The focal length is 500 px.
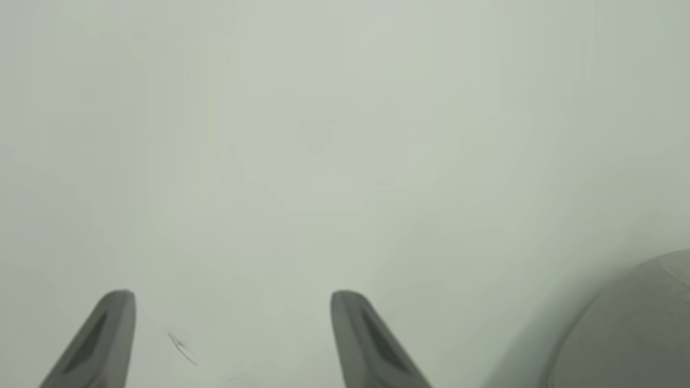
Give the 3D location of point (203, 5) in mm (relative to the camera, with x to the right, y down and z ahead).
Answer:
(-128, -172, 454)

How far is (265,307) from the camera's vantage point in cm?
60.4

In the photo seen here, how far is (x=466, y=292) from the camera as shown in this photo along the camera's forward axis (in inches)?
26.86

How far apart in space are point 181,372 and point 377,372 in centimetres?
60.2

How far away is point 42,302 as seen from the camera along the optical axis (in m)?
0.51

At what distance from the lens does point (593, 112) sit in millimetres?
620

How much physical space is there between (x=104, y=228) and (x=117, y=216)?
20mm

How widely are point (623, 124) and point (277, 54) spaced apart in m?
0.41

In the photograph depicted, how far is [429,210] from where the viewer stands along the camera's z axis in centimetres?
61.4

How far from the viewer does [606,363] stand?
63.9 centimetres

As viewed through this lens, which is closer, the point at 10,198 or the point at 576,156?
the point at 10,198

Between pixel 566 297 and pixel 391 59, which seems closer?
pixel 391 59

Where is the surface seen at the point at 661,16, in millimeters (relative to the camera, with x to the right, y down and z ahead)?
(324, -182, 594)

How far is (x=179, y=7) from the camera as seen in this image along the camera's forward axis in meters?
0.45

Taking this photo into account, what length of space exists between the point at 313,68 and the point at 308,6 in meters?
0.06

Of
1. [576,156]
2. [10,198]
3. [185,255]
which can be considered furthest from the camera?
[576,156]

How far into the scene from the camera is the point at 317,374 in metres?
0.67

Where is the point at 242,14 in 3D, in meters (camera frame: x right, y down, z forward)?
(-0.095, -0.166, 0.468)

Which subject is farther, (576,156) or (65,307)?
(576,156)

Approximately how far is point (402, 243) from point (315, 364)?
0.20 meters

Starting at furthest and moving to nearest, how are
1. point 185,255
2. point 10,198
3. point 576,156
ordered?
point 576,156 > point 185,255 > point 10,198

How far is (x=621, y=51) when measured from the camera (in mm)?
598

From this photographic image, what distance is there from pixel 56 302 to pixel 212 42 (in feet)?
1.11
